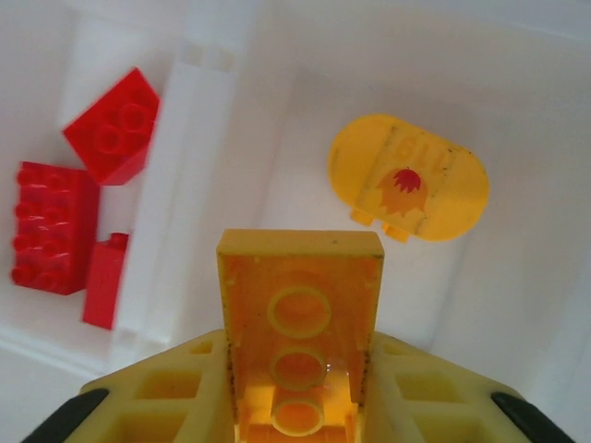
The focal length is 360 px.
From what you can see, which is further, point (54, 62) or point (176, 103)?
point (54, 62)

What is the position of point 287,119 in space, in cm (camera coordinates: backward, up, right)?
(-17.5, 4.9, -0.3)

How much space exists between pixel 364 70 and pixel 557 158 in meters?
0.096

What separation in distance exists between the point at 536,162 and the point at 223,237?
6.14 inches

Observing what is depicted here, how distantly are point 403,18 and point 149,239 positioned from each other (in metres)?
0.097

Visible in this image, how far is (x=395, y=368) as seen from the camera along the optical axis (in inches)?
2.82

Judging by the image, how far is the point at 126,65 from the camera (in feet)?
0.601

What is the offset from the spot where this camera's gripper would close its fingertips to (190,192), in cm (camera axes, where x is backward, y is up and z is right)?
(-1.3, 4.2, -3.2)

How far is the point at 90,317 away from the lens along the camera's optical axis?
0.166 meters

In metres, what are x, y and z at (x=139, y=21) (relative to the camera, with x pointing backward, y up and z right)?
(-0.180, 0.100, -0.077)

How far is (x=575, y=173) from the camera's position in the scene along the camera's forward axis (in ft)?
0.532

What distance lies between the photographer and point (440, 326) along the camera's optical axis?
17.5 centimetres

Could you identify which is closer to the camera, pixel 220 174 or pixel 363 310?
pixel 363 310

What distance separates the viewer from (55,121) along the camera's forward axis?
185 mm

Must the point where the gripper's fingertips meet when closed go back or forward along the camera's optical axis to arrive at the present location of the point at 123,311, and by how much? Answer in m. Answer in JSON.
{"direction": "forward", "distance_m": 0.019}

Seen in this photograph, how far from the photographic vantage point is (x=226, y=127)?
0.343ft

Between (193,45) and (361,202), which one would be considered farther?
(361,202)

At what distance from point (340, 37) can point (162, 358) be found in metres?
0.114

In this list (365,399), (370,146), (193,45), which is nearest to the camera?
(365,399)

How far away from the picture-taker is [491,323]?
17.3 cm

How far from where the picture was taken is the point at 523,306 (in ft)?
0.560

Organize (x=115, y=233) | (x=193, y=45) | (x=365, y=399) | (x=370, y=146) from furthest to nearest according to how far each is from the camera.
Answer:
(x=115, y=233), (x=370, y=146), (x=193, y=45), (x=365, y=399)

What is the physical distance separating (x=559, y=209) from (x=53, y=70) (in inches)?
9.84

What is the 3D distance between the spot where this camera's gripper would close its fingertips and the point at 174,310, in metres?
0.041

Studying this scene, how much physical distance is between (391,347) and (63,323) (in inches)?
6.21

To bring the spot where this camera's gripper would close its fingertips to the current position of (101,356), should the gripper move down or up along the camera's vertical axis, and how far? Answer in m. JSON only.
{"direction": "down", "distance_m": 0.026}

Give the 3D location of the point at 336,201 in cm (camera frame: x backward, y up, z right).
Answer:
(-17.5, 1.0, 2.1)
